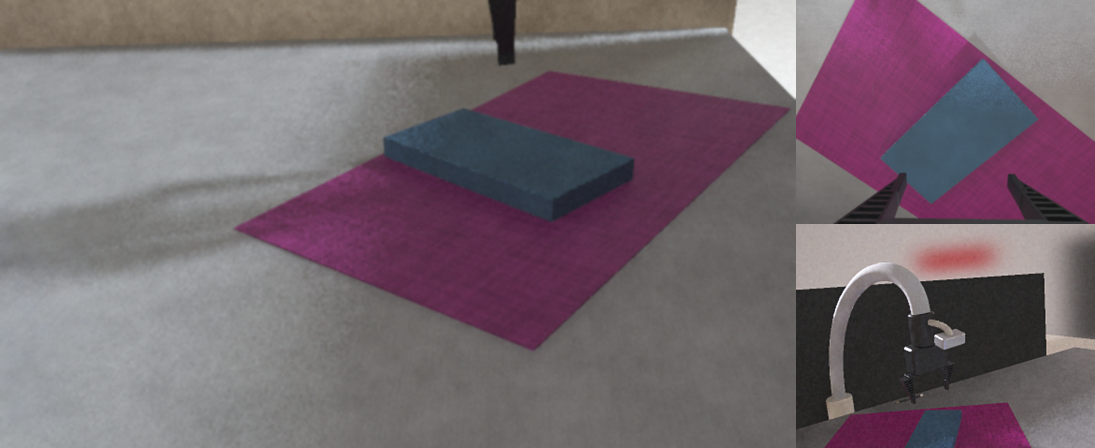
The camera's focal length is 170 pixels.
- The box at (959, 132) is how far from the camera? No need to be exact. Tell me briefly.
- About 0.24 metres.
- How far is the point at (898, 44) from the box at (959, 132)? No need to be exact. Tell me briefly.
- ~0.15 metres
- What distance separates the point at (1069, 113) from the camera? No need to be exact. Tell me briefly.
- 0.25 metres.
